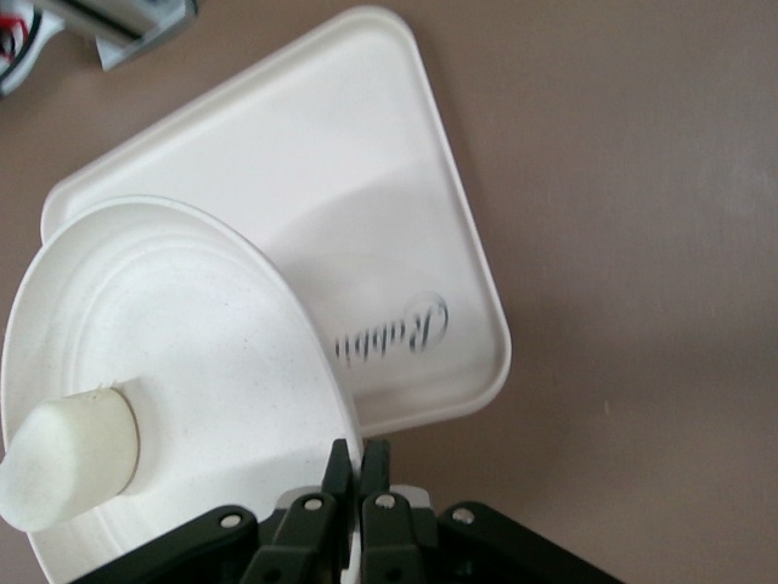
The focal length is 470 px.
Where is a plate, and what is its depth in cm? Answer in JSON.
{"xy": [207, 354], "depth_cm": 20.0}
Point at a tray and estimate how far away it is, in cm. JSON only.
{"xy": [364, 207], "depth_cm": 26.1}
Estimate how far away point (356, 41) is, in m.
0.258
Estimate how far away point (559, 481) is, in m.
0.234
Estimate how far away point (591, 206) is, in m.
0.224
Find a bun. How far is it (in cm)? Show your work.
Location: (68, 455)
Endpoints: (41, 403), (86, 511)
Size in the image = sqrt((86 - 41)**2 + (511 - 403)**2) = 117 px
Real size ~ 5.1 cm
Depth = focal length * real size / size in the image = 470 * 5.1 / 117 = 20.5 cm
